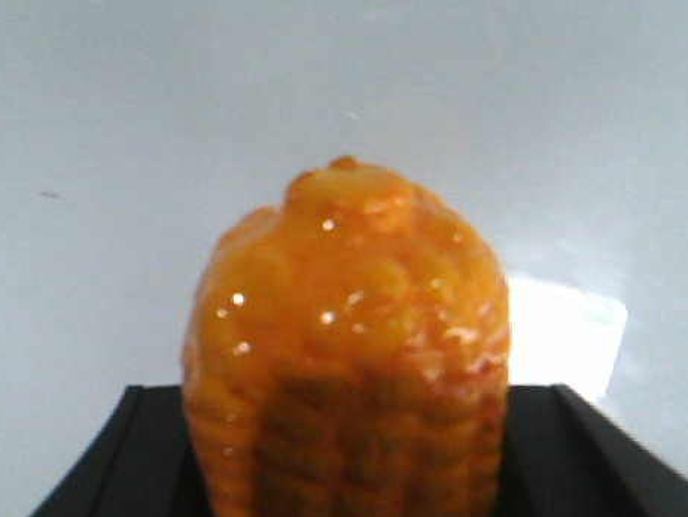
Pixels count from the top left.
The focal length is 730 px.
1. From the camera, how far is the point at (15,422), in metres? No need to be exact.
0.22 metres.
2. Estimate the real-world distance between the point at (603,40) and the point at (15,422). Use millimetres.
197 millimetres.
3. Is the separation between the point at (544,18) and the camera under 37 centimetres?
Yes.
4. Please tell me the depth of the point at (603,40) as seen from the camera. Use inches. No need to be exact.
7 inches.
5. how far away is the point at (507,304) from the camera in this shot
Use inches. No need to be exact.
8 inches.
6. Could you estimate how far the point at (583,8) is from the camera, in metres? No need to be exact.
0.17 metres.
